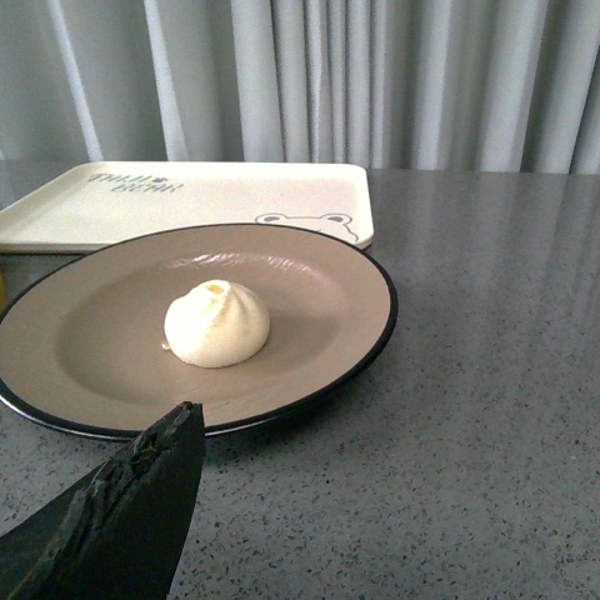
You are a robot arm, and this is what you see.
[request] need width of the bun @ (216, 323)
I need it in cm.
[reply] 6
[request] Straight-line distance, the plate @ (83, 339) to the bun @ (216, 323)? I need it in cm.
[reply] 9
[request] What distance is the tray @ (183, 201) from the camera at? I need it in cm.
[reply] 58
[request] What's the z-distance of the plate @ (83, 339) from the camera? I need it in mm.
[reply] 287
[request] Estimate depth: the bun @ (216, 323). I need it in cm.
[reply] 27
